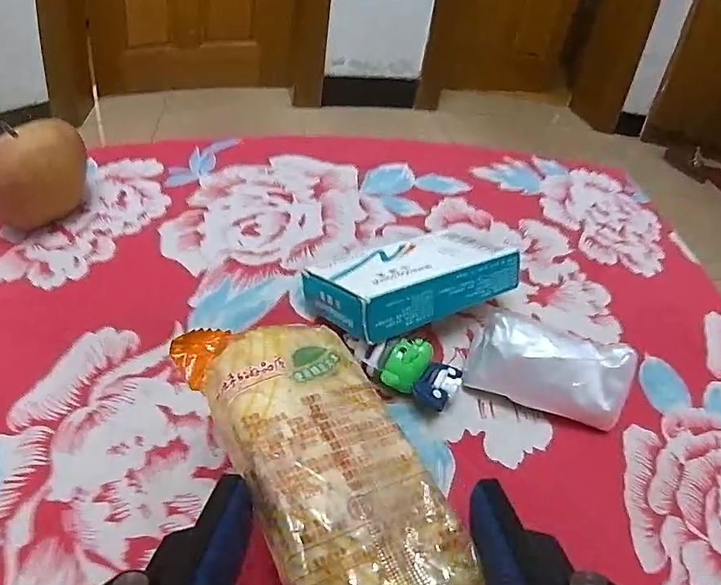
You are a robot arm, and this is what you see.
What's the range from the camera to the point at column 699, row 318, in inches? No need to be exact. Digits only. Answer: 11
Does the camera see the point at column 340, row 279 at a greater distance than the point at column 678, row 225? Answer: No
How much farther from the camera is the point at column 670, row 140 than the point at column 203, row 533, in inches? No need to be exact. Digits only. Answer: 80
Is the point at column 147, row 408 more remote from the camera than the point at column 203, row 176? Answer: No
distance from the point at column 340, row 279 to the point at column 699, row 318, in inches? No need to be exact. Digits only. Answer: 9
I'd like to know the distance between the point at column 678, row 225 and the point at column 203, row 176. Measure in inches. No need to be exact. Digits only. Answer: 69
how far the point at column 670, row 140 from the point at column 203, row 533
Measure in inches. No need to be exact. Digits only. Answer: 107
